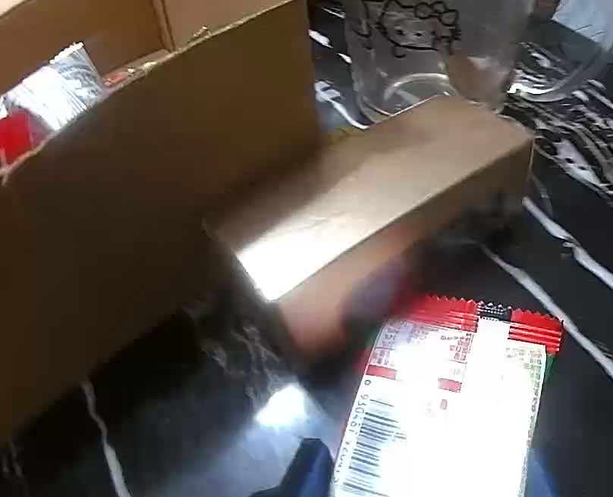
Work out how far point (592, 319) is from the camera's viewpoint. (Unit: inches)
5.2 in.
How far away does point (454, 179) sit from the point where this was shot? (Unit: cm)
12.9 cm.
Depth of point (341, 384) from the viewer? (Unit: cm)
13.6 cm.
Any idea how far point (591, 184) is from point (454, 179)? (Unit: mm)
90 mm.
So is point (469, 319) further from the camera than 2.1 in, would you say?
Yes.
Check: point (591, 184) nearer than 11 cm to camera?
No.
